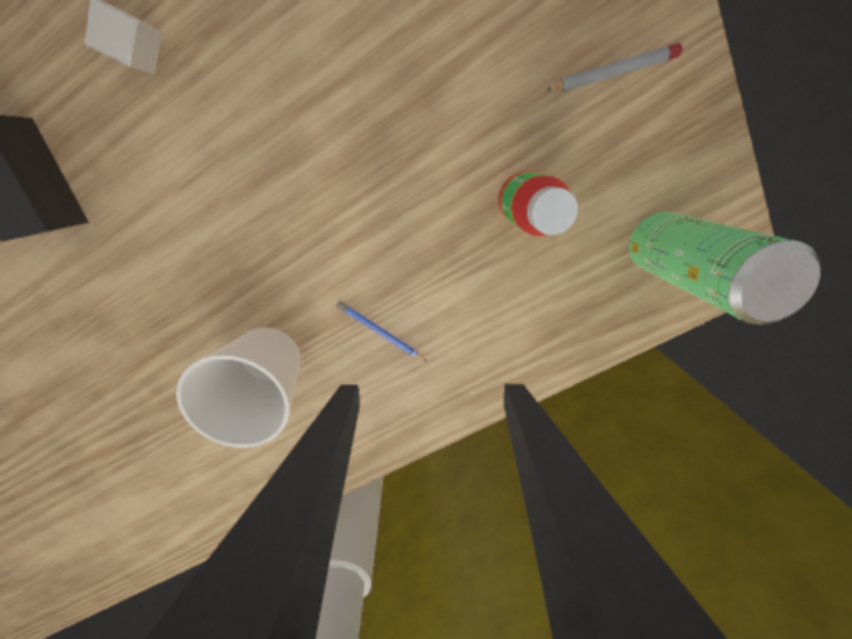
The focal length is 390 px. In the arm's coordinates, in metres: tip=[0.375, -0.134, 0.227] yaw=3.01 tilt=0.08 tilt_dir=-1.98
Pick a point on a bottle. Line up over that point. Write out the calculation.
Bottle: pixel (538, 203)
Spot straight below the gripper: (425, 258)
Offset right in the image ≈ 0.074 m
Offset up in the image ≈ 0.058 m
Image right, in the arm's axes = (cos(yaw), sin(yaw)) = (cos(3.01), sin(3.01)) = (-0.991, 0.131)
Image up, in the arm's axes = (-sin(yaw), cos(yaw)) = (-0.131, -0.991)
Move = offset right · image right + offset up · image up = 0.074 · (-0.991, 0.131) + 0.058 · (-0.131, -0.991) = (-0.081, -0.048) m
Target = tip + move = (0.375, -0.134) + (-0.081, -0.048) = (0.294, -0.182) m
Length of the move = √((-0.081)² + (-0.048)²) = 0.094 m
Lined up to begin with (within 0.02 m)? 0.094 ≥ 0.02, so no
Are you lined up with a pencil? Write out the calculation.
Pencil: pixel (378, 330)
Spot straight below the gripper: (425, 258)
Offset right in the image ≈ -0.046 m
Offset up in the image ≈ -0.069 m
Image right, in the arm's axes = (cos(yaw), sin(yaw)) = (cos(3.01), sin(3.01)) = (-0.991, 0.131)
Image up, in the arm's axes = (-sin(yaw), cos(yaw)) = (-0.131, -0.991)
Move = offset right · image right + offset up · image up = -0.046 · (-0.991, 0.131) + (-0.069) · (-0.131, -0.991) = (0.055, 0.062) m
Target = tip + move = (0.375, -0.134) + (0.055, 0.062) = (0.430, -0.072) m
Length of the move = √(0.055² + 0.062²) = 0.083 m
Lined up (within 0.02 m)? 0.083 ≥ 0.02, so no
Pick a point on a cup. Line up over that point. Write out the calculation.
Cup: pixel (242, 390)
Spot straight below the gripper: (425, 258)
Offset right in the image ≈ -0.181 m
Offset up in the image ≈ -0.123 m
Image right, in the arm's axes = (cos(yaw), sin(yaw)) = (cos(3.01), sin(3.01)) = (-0.991, 0.131)
Image up, in the arm's axes = (-sin(yaw), cos(yaw)) = (-0.131, -0.991)
Move = offset right · image right + offset up · image up = -0.181 · (-0.991, 0.131) + (-0.123) · (-0.131, -0.991) = (0.195, 0.098) m
Target = tip + move = (0.375, -0.134) + (0.195, 0.098) = (0.570, -0.036) m
Length of the move = √(0.195² + 0.098²) = 0.218 m
Lined up to begin with (within 0.02 m)? 0.218 ≥ 0.02, so no
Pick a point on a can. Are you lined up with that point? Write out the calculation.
Can: pixel (728, 265)
Spot straight below the gripper: (425, 258)
Offset right in the image ≈ 0.187 m
Offset up in the image ≈ 0.024 m
Image right, in the arm's axes = (cos(yaw), sin(yaw)) = (cos(3.01), sin(3.01)) = (-0.991, 0.131)
Image up, in the arm's axes = (-sin(yaw), cos(yaw)) = (-0.131, -0.991)
Move = offset right · image right + offset up · image up = 0.187 · (-0.991, 0.131) + 0.024 · (-0.131, -0.991) = (-0.188, 0.001) m
Target = tip + move = (0.375, -0.134) + (-0.188, 0.001) = (0.187, -0.133) m
Length of the move = √((-0.188)² + 0.001²) = 0.188 m
Lined up (within 0.02 m)? 0.188 ≥ 0.02, so no
